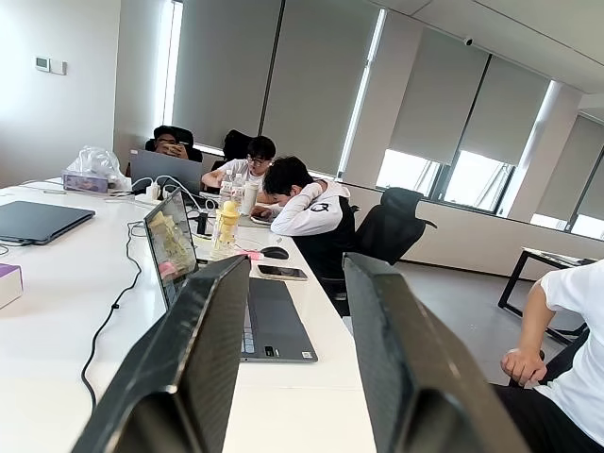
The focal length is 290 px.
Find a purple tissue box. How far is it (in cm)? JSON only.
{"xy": [11, 282], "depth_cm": 52.4}
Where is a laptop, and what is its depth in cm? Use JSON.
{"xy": [276, 337], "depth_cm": 58.7}
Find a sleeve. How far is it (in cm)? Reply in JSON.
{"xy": [298, 219], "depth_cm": 131.8}
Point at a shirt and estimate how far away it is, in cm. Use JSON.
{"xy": [576, 290], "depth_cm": 81.4}
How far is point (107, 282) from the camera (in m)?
0.651
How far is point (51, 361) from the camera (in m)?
0.421
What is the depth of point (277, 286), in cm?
81.8
